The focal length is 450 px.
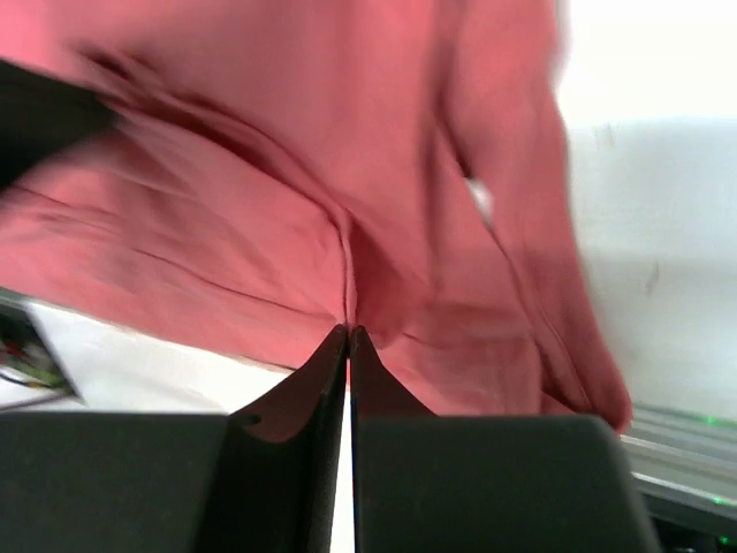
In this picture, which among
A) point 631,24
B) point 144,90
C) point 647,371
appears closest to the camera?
point 631,24

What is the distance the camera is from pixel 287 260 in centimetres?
21.7

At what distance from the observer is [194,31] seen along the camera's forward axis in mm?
181

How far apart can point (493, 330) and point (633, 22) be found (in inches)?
4.58

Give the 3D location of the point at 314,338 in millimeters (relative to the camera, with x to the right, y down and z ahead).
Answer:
(-29, 29, 243)

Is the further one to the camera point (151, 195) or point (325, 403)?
point (151, 195)

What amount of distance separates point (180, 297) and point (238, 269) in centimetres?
6.9

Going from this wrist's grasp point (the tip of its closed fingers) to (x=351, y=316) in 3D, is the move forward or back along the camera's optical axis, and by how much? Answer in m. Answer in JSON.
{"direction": "forward", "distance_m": 0.063}

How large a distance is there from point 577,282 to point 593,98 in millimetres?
65

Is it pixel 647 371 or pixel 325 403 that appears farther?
pixel 647 371

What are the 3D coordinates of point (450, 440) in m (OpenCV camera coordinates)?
(0.006, 0.011, 0.032)

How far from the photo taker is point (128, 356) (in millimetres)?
371

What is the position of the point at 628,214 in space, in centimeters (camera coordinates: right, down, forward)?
(8.9, -2.4, 15.4)

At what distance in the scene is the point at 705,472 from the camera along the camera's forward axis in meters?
0.187

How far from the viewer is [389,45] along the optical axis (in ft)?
0.500

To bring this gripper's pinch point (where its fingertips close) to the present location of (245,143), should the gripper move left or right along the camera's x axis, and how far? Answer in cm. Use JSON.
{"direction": "left", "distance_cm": 4.7}

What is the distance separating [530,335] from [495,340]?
14 millimetres

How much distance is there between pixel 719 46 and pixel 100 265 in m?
0.341

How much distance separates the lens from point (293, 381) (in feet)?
0.318

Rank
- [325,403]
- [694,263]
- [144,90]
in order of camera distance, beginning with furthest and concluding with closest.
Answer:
1. [144,90]
2. [694,263]
3. [325,403]

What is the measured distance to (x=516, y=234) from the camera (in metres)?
0.168

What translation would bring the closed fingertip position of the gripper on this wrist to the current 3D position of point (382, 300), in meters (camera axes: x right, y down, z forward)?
(0.013, -0.009, 0.056)

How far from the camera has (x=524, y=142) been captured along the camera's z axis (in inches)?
5.96

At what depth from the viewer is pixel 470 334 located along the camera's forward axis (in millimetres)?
197

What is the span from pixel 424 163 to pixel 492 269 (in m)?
0.049

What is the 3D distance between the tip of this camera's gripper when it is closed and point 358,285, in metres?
0.058

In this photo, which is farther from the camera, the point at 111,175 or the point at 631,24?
the point at 111,175
